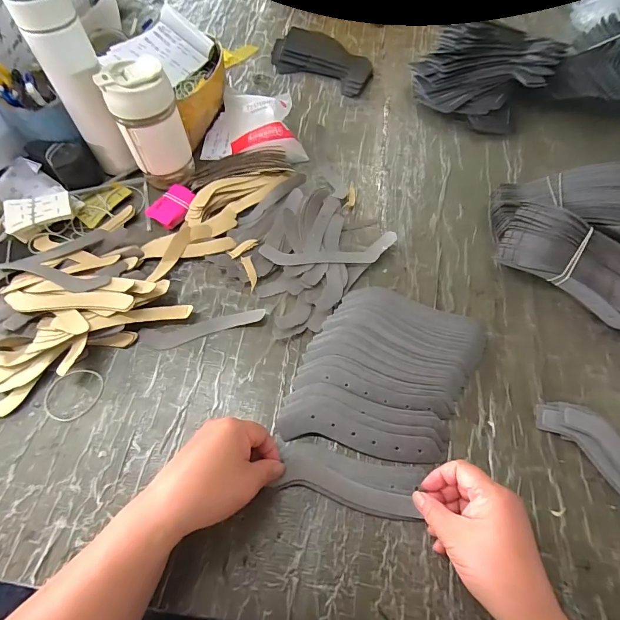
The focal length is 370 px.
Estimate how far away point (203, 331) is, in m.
0.45
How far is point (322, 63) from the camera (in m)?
0.70
